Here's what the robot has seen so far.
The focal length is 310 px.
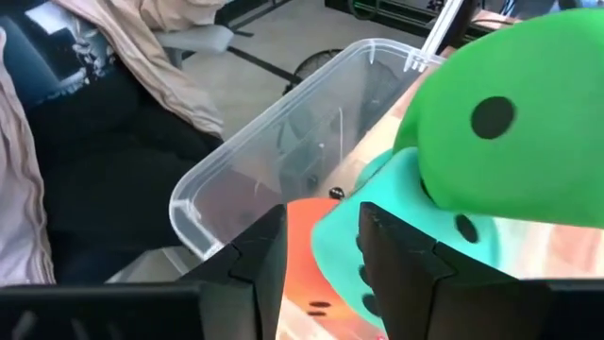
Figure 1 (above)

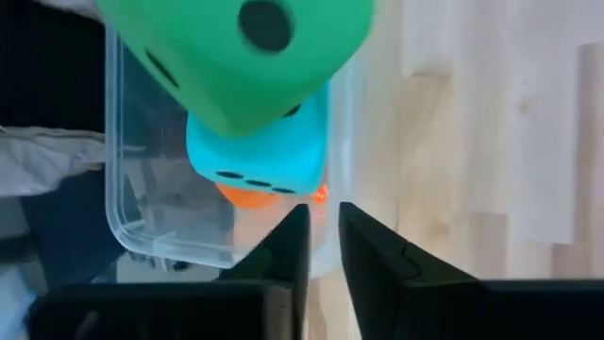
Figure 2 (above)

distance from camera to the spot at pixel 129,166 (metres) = 0.241
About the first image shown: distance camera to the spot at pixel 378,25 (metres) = 0.642
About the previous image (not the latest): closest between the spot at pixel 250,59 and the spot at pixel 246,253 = spot at pixel 246,253
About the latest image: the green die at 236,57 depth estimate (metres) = 0.090
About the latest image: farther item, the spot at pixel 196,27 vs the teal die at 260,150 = teal die at 260,150
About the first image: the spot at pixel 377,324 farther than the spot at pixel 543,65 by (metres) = 0.061
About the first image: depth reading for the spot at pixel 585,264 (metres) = 0.303
